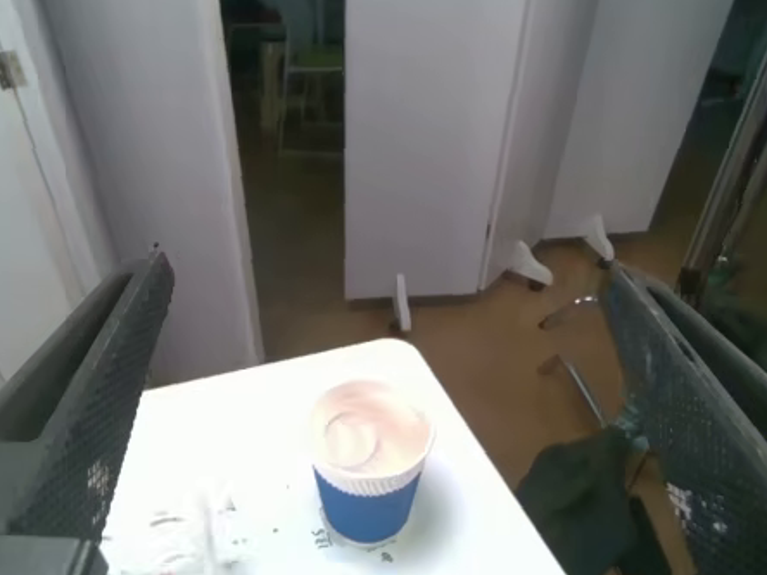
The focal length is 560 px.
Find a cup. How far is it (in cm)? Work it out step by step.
Pixel: (370, 429)
Endpoints: (337, 533), (386, 386)
Span in the image = √((386 - 337)² + (533 - 386)²) = 155 px
True span ≈ 9.9 cm
Depth = focal length × true span / span in the image = 560 × 9.9 / 155 = 35.8 cm
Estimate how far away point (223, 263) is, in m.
1.09
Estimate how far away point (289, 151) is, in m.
2.59
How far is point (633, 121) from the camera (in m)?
1.70
